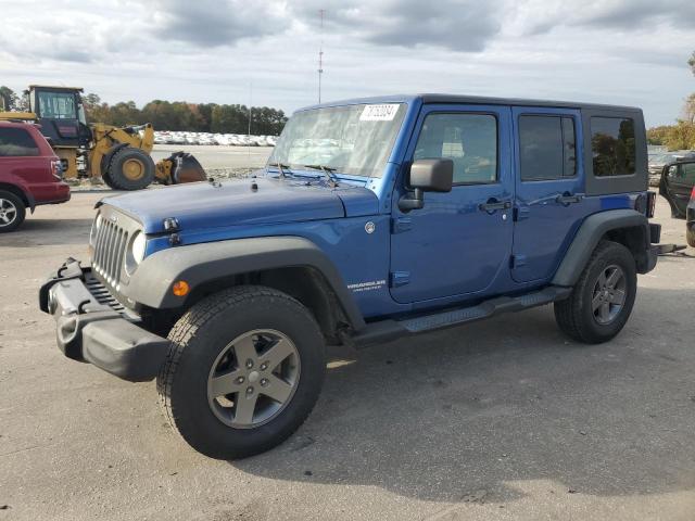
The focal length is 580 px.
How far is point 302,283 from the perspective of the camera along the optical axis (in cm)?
337

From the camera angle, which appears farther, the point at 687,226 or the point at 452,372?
the point at 687,226

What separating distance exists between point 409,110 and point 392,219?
0.71 metres

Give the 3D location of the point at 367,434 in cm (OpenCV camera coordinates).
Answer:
(11, 100, 329)

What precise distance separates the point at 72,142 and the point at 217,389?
1608cm

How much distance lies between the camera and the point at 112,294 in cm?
338

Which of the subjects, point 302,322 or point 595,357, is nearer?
point 302,322

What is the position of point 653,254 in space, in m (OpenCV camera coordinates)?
(2.74, -0.05, 5.16)

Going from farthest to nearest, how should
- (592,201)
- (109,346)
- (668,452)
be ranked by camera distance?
(592,201)
(668,452)
(109,346)

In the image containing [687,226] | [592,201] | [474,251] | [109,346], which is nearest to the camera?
[109,346]

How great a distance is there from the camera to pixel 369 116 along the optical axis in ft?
12.5

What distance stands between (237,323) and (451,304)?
1.73 m

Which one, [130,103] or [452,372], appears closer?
[452,372]

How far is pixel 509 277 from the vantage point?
169 inches

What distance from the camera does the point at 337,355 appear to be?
453 cm

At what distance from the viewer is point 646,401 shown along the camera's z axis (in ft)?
12.5

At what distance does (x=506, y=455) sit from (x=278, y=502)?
1.25m

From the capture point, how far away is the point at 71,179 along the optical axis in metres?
18.8

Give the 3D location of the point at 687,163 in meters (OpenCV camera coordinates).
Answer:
(5.53, -1.58, 9.37)

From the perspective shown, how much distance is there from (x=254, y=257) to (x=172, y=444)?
116 cm

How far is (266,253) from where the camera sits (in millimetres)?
2910

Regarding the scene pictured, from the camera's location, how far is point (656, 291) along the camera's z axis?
21.7 feet

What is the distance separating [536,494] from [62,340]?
2.48m
